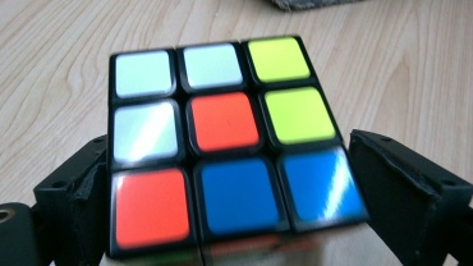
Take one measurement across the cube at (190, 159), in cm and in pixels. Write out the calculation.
Real span ≈ 6.1 cm
Endpoints: (107, 168), (341, 143)
Apparent span = sqrt((341 - 107)^2 + (168 - 143)^2) = 235 px
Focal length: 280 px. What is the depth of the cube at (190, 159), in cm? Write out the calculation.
Distance from the camera = focal length * real span / apparent span = 280 * 6.1 / 235 = 7.3 cm
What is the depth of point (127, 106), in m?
0.07
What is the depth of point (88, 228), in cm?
6.6
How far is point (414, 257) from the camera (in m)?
0.07
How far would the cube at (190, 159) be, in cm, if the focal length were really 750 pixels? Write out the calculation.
Distance from the camera = focal length * real span / apparent span = 750 * 6.1 / 235 = 19.5 cm
